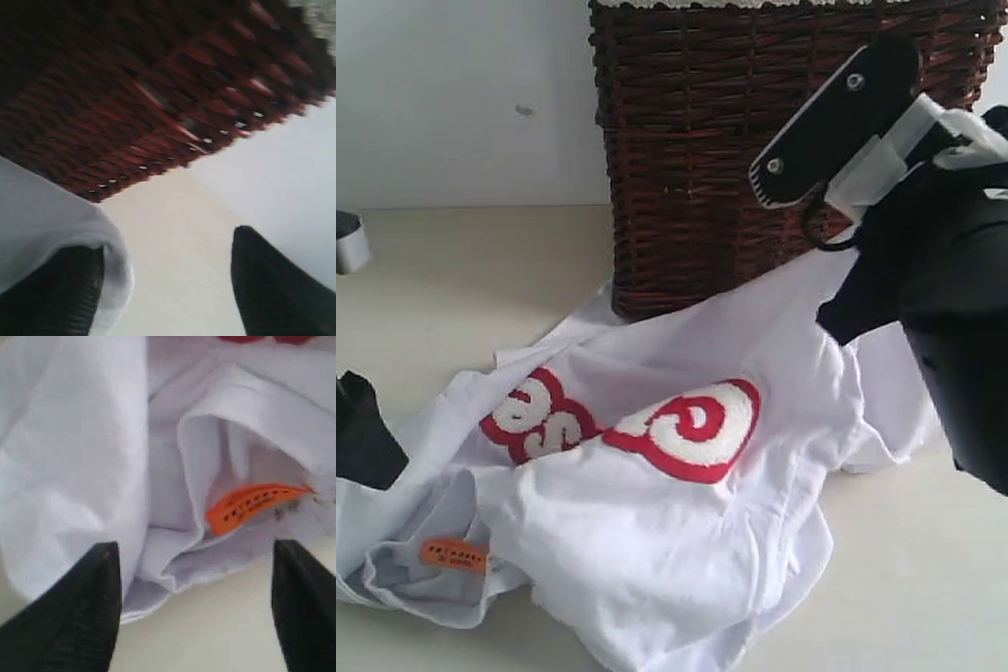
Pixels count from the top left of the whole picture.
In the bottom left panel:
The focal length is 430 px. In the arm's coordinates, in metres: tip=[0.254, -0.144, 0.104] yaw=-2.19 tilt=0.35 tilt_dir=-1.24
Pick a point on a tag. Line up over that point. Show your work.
Tag: at (255, 504)
Going straight down, the gripper lands at: (150, 501)
Offset right in the image ≈ 0.052 m
Offset up in the image ≈ 0.001 m
Image right, in the arm's axes = (cos(yaw), sin(yaw)) = (cos(-2.19), sin(-2.19)) = (-0.580, -0.814)
Image up, in the arm's axes = (-sin(yaw), cos(yaw)) = (0.814, -0.580)
Move = offset right × image right + offset up × image up = 0.052 × (-0.580, -0.814) + 0.001 × (0.814, -0.580) = (-0.029, -0.043) m
Goal = tip + move = (0.254, -0.144) + (-0.029, -0.043) = (0.225, -0.187) m
Distance to move = √((-0.029)² + (-0.043)²) = 0.052 m
Already lined up (within 0.02 m)? 0.052 ≥ 0.02, so no
